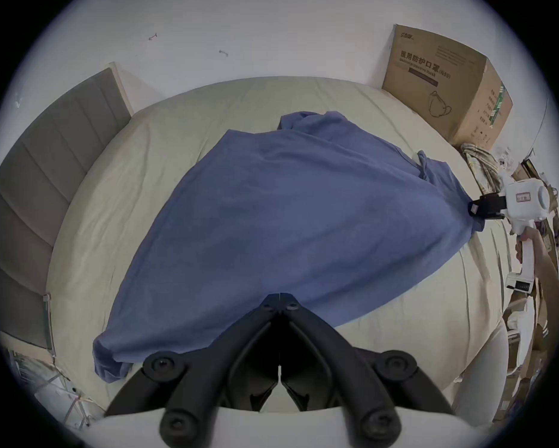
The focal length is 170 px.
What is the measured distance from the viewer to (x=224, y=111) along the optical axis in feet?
1.311

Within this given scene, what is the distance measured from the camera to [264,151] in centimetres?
29.0

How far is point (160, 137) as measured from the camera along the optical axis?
0.352m

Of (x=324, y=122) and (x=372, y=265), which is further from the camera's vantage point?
(x=324, y=122)

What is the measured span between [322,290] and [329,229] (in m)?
0.075

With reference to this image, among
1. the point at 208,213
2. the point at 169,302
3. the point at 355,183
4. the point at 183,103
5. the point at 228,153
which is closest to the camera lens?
the point at 169,302

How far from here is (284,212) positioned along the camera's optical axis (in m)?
0.217

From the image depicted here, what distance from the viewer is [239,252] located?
191 millimetres

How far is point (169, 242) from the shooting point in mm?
197

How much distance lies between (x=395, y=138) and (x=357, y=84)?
0.655 meters

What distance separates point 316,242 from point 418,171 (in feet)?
1.019

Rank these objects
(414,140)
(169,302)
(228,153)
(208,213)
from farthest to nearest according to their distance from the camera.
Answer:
1. (414,140)
2. (228,153)
3. (208,213)
4. (169,302)

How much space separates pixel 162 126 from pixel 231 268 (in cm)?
51.5

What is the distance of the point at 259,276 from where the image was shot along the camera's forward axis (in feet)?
0.580

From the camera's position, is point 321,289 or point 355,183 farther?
point 355,183

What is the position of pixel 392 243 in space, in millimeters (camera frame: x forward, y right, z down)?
(192, 150, 25)

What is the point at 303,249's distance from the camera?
19.0 centimetres

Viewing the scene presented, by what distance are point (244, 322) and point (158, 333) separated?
15.6cm

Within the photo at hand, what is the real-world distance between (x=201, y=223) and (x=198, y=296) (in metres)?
0.093

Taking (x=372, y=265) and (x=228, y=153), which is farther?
(x=228, y=153)

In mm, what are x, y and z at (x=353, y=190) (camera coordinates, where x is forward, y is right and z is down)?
(237, 111, -50)

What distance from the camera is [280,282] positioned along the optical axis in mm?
172

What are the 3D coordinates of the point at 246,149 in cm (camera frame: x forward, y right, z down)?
(29.3, -6.1, -13.9)
